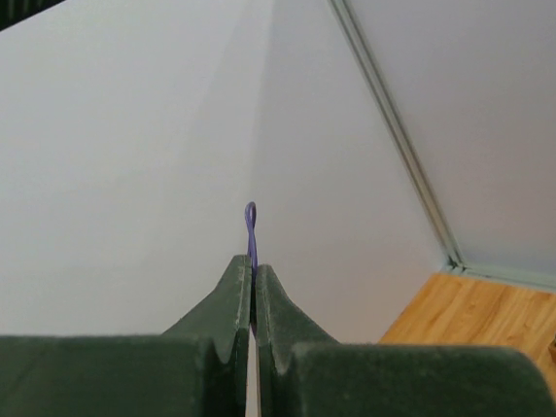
Q1. which is nearer, point (335,95) or point (530,112)
Use a full sentence.
A1. In the depth comparison of point (335,95) and point (530,112), the closer one is point (530,112).

Q2. Which is farther from the spot the photo was taken from, point (406,313) or point (111,168)? Use a full sentence.
A2. Of point (406,313) and point (111,168), the camera is farther from point (406,313).

Q3. Is point (278,134) more distant from the camera than 130 cm?
A3. no

Q4. What is the distance between the camera and point (111,24)? Use a full sentence.
A4. The depth of point (111,24) is 66.8 cm.

